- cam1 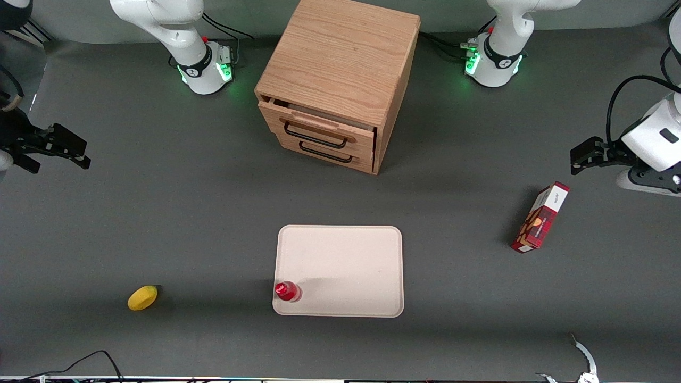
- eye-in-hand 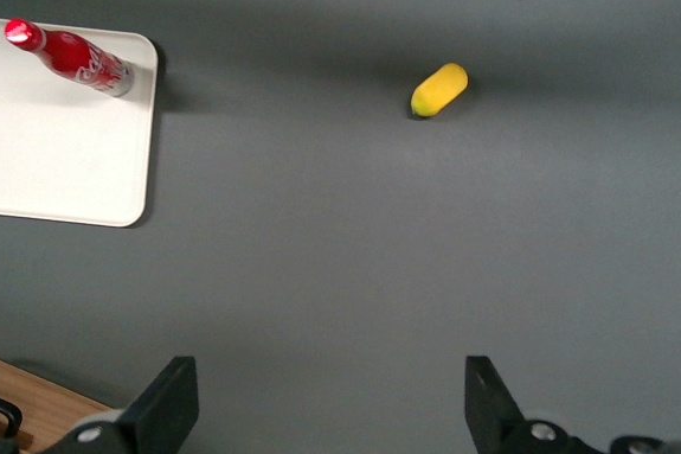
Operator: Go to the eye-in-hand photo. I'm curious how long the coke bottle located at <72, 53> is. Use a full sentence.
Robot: Based on the photo, the length of the coke bottle located at <72, 53> is estimated at 172mm.
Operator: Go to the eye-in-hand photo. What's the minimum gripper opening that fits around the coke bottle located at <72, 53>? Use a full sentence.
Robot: Measured across, the coke bottle located at <72, 53> comes to 51mm.
